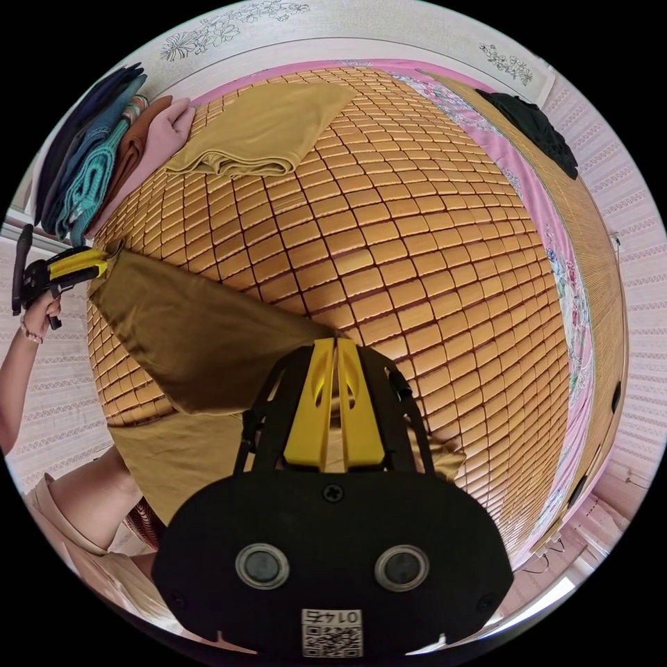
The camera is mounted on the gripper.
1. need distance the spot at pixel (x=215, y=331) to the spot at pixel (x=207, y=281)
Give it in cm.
about 5.1cm
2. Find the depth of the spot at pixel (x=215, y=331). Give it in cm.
about 16.7cm
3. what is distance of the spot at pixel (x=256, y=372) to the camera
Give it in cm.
about 16.9cm
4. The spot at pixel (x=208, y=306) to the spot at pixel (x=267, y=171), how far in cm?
about 16.5cm
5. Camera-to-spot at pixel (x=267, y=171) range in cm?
about 16.7cm
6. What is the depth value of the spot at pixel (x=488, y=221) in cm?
about 18.1cm
